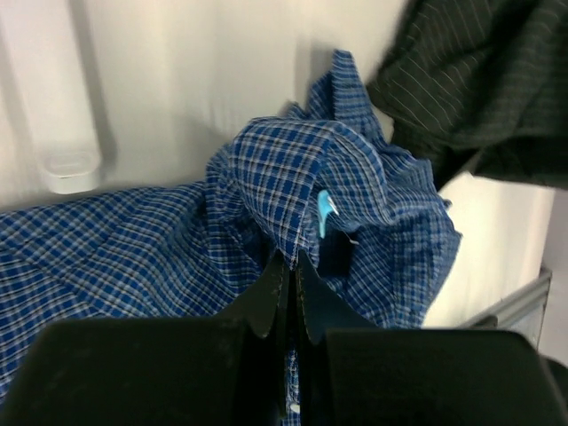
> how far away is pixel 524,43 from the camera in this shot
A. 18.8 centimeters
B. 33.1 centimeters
B. 33.1 centimeters
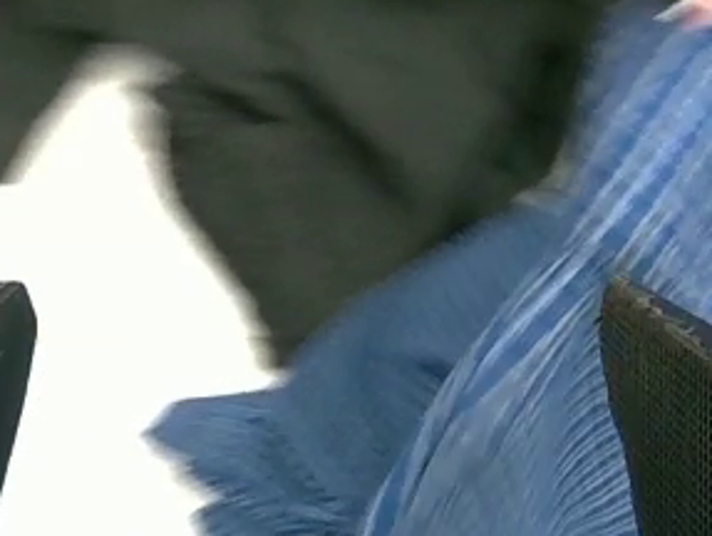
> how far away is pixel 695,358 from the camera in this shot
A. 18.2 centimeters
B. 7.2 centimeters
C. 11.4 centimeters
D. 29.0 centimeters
C. 11.4 centimeters
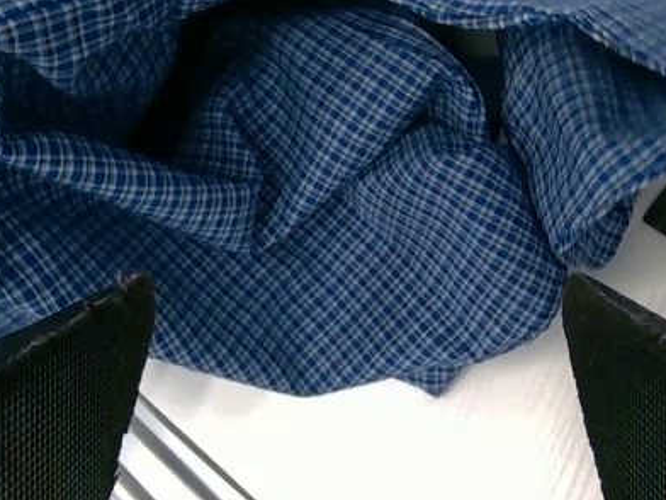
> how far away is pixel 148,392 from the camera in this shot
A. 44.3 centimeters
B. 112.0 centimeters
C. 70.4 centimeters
A. 44.3 centimeters
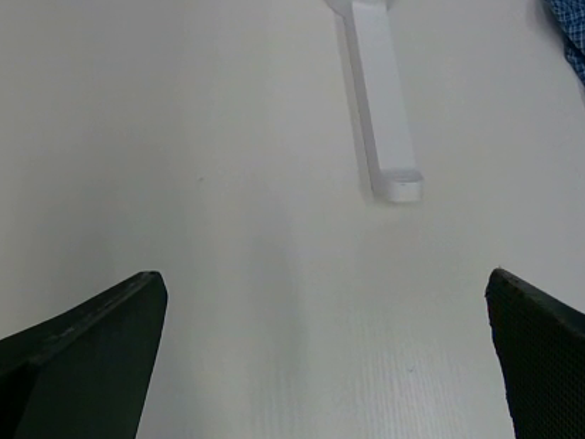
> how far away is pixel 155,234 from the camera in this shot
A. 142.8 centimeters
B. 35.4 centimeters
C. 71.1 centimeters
B. 35.4 centimeters
